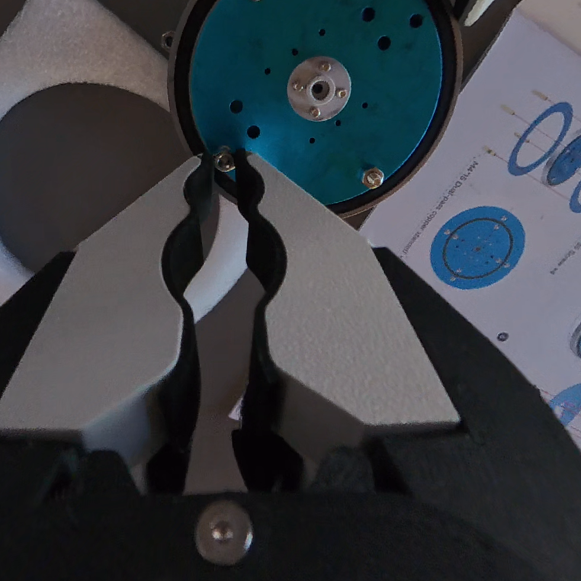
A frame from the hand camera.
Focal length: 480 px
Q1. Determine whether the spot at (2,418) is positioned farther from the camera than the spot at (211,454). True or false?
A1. False

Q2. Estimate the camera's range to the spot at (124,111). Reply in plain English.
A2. The distance from the camera to the spot at (124,111) is 16.2 centimetres.

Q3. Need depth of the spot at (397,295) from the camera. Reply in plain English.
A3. From where the picture was taken, the spot at (397,295) is about 9.0 centimetres away.

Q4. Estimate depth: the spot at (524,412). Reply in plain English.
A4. From the lens, the spot at (524,412) is about 7.5 centimetres away.

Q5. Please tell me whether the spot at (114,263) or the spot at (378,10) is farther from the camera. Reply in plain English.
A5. Of the spot at (114,263) and the spot at (378,10), the camera is farther from the spot at (378,10).

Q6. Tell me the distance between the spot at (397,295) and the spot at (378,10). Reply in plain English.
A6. As the crow flies, the spot at (397,295) to the spot at (378,10) is 9.6 centimetres.

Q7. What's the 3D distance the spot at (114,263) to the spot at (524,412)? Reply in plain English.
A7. The spot at (524,412) lies at a distance from the spot at (114,263) of about 7.1 centimetres.

